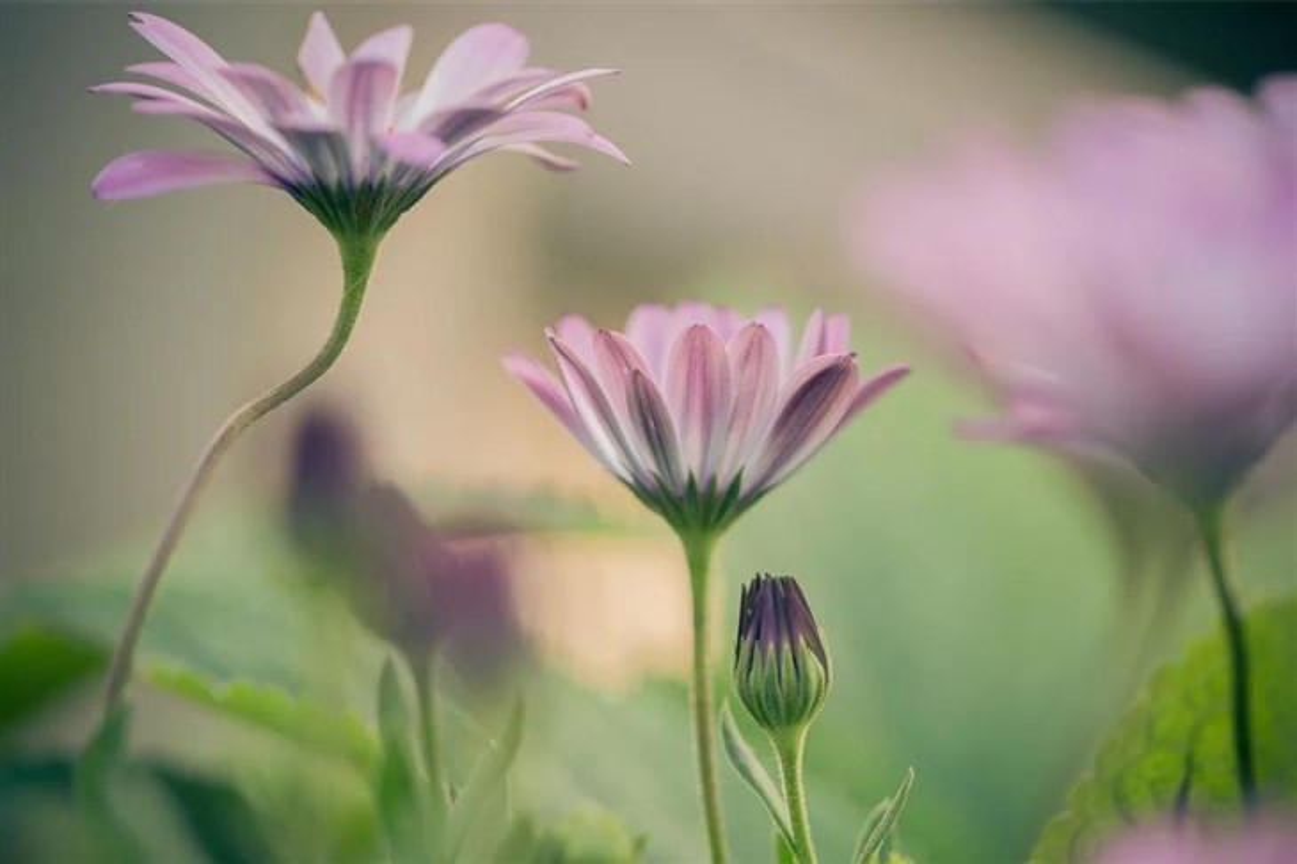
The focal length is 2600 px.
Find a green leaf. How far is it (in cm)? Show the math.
Location: (276, 713)
Opposite edges: (148, 669), (377, 749)
Size in pixels = √((377 - 148)² + (749 - 669)²) = 243 px
True size ≈ 3.2 cm
Depth = focal length × true size / size in pixels = 2600 × 3.2 / 243 = 34.2 cm
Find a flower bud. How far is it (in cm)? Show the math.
Location: (779, 656)
Opposite edges: (768, 575), (787, 731)
Size in pixels = √((787 - 768)² + (731 - 575)²) = 157 px
True size ≈ 1.8 cm
Depth = focal length × true size / size in pixels = 2600 × 1.8 / 157 = 29.8 cm
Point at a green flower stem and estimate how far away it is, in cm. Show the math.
Location: (224, 441)
Opposite edges: (103, 712), (377, 235)
Size in pixels = √((377 - 103)² + (712 - 235)²) = 550 px
True size ≈ 5.9 cm
Depth = focal length × true size / size in pixels = 2600 × 5.9 / 550 = 27.9 cm
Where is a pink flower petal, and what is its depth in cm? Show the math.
Location: (537, 136)
Opposite edges: (445, 166), (615, 144)
Size in pixels = √((615 - 445)² + (166 - 144)²) = 171 px
True size ≈ 1.9 cm
Depth = focal length × true size / size in pixels = 2600 × 1.9 / 171 = 28.9 cm
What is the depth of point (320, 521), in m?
0.33
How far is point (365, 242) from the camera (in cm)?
29.9
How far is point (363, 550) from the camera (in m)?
0.32
